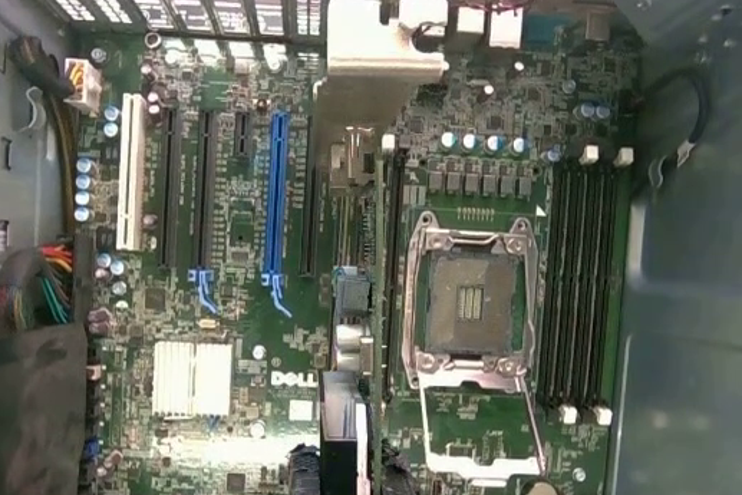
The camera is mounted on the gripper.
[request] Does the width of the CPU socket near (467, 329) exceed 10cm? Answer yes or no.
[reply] no
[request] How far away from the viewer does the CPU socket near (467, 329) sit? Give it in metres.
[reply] 0.329
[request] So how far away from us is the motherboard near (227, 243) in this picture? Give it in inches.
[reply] 12.8
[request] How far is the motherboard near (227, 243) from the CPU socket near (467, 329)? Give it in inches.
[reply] 5.8
